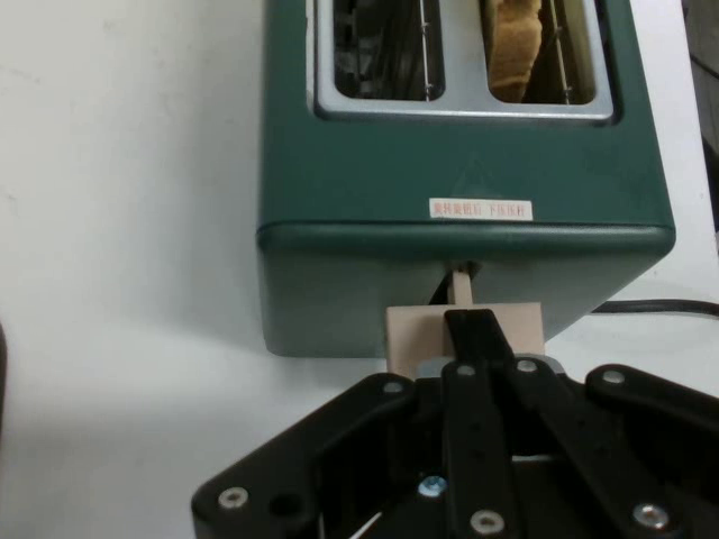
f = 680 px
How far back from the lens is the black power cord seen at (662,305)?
Looks like 35.8 centimetres.
